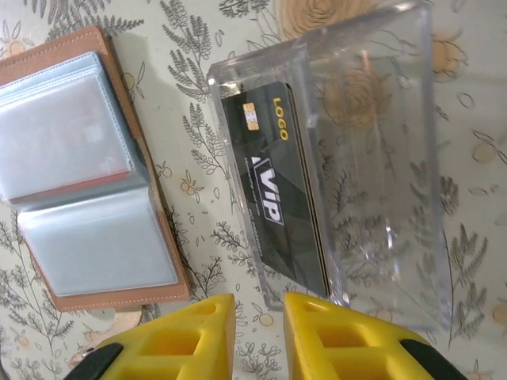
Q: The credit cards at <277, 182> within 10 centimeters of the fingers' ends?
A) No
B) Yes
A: B) Yes
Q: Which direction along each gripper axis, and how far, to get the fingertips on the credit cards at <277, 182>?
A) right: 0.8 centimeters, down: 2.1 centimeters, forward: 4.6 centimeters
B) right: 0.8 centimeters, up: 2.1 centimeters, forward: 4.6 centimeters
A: B) right: 0.8 centimeters, up: 2.1 centimeters, forward: 4.6 centimeters
